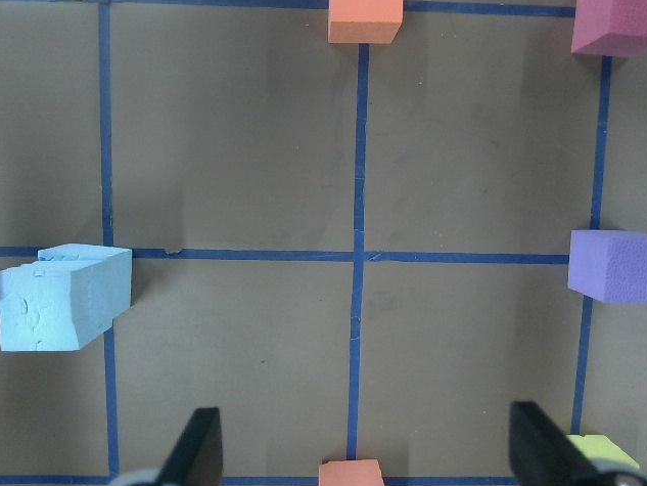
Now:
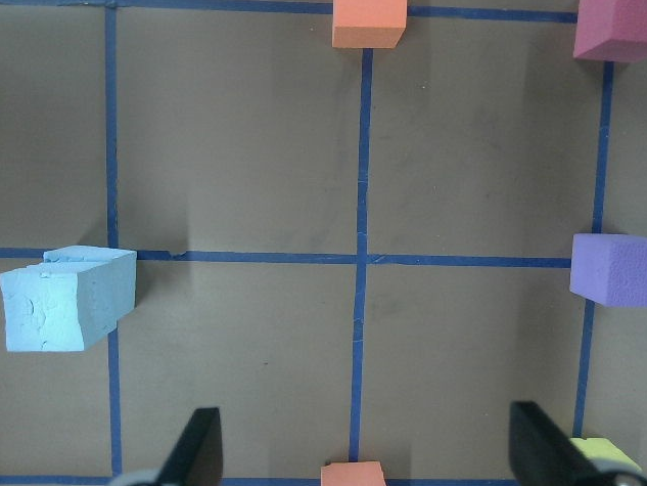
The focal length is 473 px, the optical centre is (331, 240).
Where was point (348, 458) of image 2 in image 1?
[345, 457]
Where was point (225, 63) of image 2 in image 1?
[220, 59]
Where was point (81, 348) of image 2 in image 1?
[75, 347]
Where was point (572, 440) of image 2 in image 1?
[571, 438]
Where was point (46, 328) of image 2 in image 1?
[40, 328]
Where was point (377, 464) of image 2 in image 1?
[375, 462]
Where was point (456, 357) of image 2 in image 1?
[454, 354]
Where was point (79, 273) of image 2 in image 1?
[72, 272]
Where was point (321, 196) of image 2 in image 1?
[318, 193]
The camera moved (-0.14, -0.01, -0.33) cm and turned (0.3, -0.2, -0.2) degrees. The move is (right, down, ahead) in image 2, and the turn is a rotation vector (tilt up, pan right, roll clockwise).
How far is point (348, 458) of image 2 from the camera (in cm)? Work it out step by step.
In image 1: (345, 457)
Lens distortion: small
With the camera's turn undone = (345, 457) rotated by (-0.3, 0.2, 0.2) degrees = (346, 460)
Parallax in x = 346 - 348 = -2 px, too small to triangulate
Depth by eye ≈ 49.8 cm
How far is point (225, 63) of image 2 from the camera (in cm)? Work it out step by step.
In image 1: (220, 59)
Lens distortion: small
With the camera's turn undone = (220, 59) rotated by (-0.3, 0.2, 0.2) degrees = (223, 62)
Parallax in x = 223 - 225 = -2 px, too small to triangulate
Depth by eye ≈ 45.0 cm
